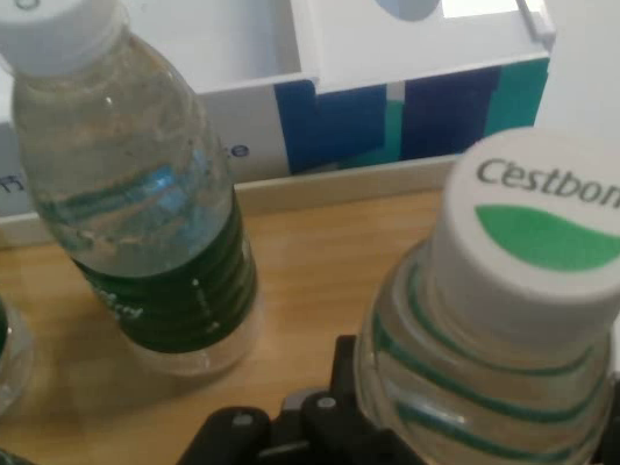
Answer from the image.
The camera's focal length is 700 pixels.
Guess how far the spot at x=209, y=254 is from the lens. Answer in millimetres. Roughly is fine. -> 238
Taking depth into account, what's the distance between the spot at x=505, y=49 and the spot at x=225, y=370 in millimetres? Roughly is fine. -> 184
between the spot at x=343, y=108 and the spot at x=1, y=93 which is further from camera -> spot at x=1, y=93
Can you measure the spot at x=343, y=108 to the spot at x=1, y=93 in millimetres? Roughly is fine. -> 216
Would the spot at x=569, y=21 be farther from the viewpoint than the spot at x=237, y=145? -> Yes
